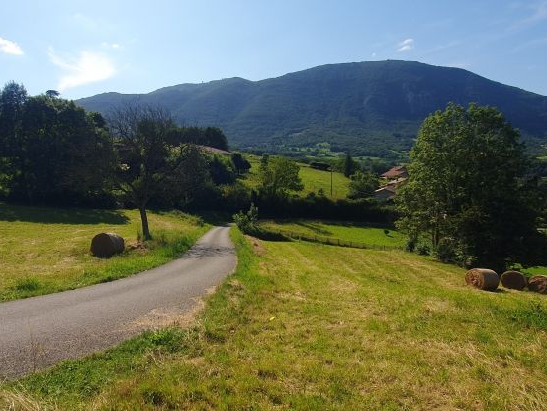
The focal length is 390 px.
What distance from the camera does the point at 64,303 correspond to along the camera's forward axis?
12.2m

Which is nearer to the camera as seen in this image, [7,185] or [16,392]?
[16,392]

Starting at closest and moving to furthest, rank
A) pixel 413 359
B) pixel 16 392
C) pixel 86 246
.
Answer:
pixel 16 392
pixel 413 359
pixel 86 246

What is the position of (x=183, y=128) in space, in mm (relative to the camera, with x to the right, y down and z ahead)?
(-8334, -7094, 35992)

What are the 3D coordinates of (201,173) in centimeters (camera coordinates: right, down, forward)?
(-729, -316, 3922)

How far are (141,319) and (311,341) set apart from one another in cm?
476

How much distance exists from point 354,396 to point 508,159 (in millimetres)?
28398

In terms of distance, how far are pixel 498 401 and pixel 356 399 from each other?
6.69 ft

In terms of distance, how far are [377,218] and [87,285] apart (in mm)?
61133

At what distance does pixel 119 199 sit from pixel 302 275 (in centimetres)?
4343

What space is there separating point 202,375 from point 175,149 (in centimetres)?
2941

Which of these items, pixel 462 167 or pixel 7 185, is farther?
pixel 7 185

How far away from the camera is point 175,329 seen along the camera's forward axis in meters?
9.15

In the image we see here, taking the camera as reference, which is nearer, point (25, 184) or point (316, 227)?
point (25, 184)

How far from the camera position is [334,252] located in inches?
1498

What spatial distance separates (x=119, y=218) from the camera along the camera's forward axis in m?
47.5

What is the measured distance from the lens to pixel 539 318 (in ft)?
33.9

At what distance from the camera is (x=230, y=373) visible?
6.77m

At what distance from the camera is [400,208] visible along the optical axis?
35.6 meters

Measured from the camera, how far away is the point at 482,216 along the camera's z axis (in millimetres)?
27528

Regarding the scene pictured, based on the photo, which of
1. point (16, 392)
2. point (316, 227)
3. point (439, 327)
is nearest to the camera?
point (16, 392)

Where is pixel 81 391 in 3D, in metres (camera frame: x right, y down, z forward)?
(-3.05, 2.95, 6.14)

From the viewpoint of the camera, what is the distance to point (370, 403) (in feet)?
19.1
